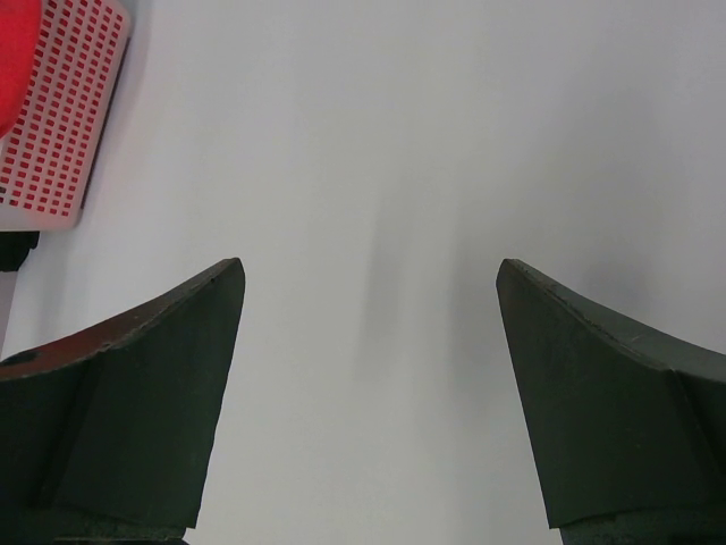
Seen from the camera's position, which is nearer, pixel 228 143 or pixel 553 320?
pixel 553 320

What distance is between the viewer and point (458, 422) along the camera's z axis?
225 mm

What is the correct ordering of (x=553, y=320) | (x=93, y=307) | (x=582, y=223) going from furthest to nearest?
(x=93, y=307) → (x=582, y=223) → (x=553, y=320)

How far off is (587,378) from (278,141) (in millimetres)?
281

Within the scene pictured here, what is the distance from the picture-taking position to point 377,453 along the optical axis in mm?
243

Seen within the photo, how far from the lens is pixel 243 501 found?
0.28 metres

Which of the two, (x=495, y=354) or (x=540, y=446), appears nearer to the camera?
(x=540, y=446)

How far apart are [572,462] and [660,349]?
38mm

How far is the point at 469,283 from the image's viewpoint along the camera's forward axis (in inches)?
9.28

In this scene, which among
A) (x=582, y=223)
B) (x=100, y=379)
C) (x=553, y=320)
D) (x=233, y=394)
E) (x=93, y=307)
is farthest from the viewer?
(x=93, y=307)

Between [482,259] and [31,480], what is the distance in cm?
20.4

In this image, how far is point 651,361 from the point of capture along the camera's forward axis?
7.4cm

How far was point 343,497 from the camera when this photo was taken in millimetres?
247

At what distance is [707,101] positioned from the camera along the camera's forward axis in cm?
19.3

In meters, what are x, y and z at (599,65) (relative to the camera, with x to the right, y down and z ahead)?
(0.121, -0.109, 0.220)

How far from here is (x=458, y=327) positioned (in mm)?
235

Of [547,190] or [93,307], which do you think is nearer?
[547,190]

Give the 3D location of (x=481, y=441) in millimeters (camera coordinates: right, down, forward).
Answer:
(60, 74, 218)

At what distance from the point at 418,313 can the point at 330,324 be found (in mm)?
56

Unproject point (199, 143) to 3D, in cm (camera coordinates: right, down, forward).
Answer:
(-13.0, -11.8, 37.8)

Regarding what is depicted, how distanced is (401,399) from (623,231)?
13.5 centimetres

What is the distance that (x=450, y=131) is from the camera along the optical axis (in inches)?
10.07

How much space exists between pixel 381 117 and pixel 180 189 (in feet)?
0.62
